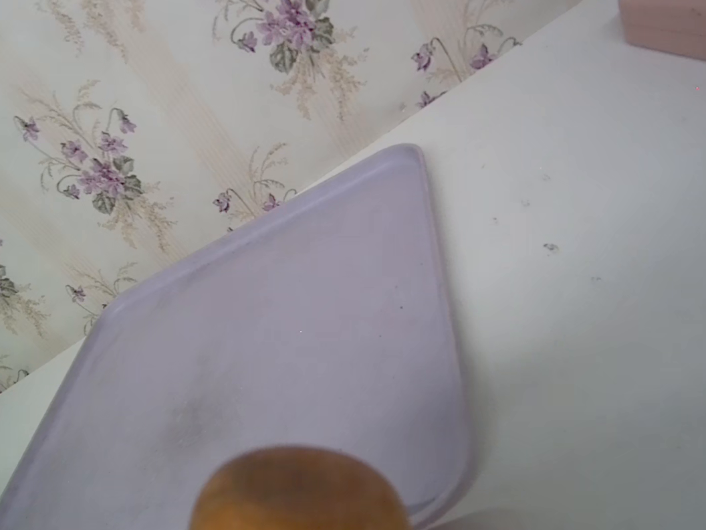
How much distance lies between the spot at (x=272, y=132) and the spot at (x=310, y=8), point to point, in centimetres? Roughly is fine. about 10 centimetres
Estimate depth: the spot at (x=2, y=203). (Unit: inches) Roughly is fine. about 17 inches
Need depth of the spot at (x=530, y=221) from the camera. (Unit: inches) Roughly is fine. about 10 inches
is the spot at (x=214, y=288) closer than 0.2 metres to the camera nope
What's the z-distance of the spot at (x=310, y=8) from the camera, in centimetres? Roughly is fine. about 40 centimetres
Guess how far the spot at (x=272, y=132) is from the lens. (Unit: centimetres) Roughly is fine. about 44 centimetres
